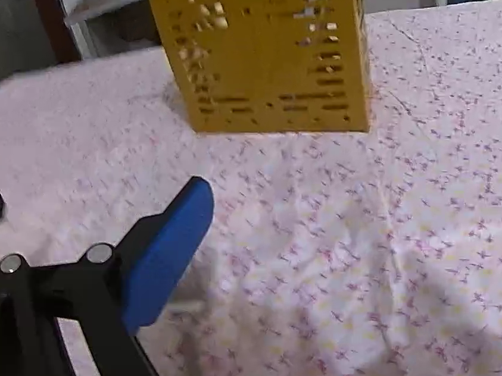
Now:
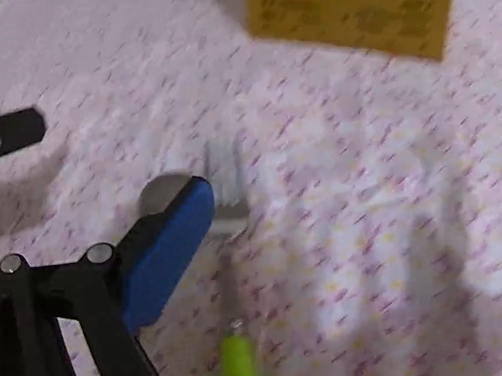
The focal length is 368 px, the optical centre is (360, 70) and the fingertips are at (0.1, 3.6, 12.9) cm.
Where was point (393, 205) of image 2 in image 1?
[325, 275]
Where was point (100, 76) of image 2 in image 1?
[72, 183]
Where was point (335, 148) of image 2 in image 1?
[271, 229]
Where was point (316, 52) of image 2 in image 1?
[251, 140]
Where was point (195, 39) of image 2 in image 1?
[148, 140]
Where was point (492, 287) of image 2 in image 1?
[422, 337]
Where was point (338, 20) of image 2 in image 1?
[266, 107]
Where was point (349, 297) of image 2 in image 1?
[291, 359]
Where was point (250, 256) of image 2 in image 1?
[207, 331]
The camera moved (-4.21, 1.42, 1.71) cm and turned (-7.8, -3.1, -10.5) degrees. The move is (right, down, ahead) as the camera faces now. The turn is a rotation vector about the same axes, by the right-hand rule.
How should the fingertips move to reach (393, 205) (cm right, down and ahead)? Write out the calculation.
In image 1: (325, 275)
Lens distortion: too large to triangulate
Estimated depth ≈ 16.7 cm
Right of the camera ≈ 1.6 cm
Down from the camera ≈ 6.5 cm
Offset = (right, down, depth) - fingertips = (1.6, 6.5, 16.7) - (0.1, 3.6, 12.9) = (1.5, 2.9, 3.8) cm
Between the fingers? no
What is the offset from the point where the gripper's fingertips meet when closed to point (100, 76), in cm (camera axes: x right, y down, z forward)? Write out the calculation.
In image 1: (72, 183)
Lens distortion: too large to triangulate
Estimated depth ≈ 23.7 cm
Right of the camera ≈ -20.5 cm
Down from the camera ≈ 0.5 cm
Offset = (right, down, depth) - fingertips = (-20.5, 0.5, 23.7) - (0.1, 3.6, 12.9) = (-20.6, -3.1, 10.8) cm
Between the fingers? no
